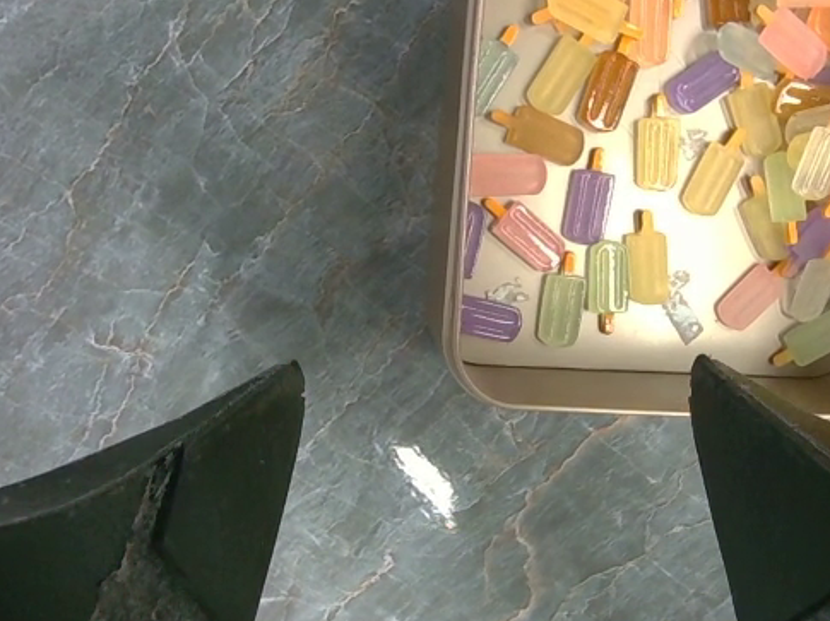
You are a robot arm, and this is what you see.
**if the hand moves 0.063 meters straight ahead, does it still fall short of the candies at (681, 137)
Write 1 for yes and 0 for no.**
1

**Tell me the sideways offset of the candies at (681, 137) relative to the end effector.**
0.069 meters to the right, approximately.

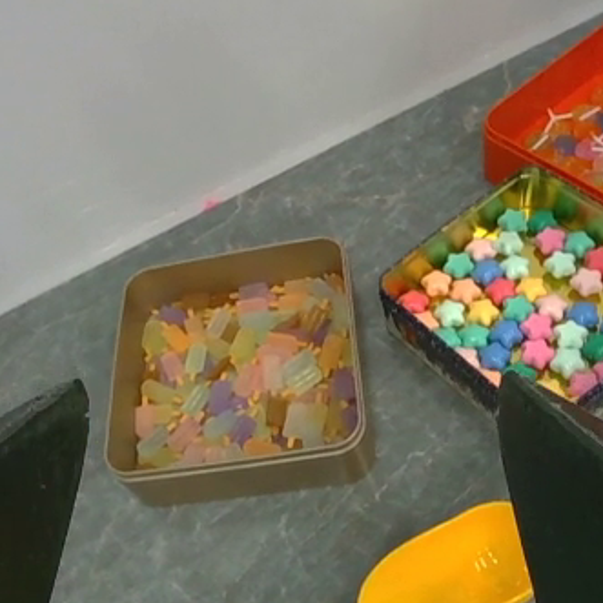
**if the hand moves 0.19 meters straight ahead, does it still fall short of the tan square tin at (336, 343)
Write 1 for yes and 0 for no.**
1

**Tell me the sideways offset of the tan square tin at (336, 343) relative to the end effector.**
0.031 meters to the right, approximately.

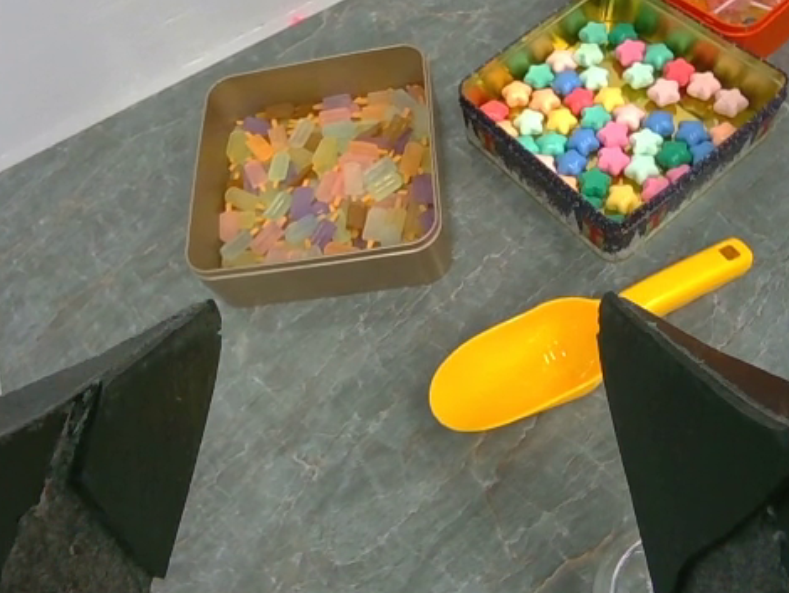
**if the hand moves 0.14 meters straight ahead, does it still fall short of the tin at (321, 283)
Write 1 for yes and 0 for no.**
1

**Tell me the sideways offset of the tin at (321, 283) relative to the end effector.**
0.065 meters to the left, approximately.

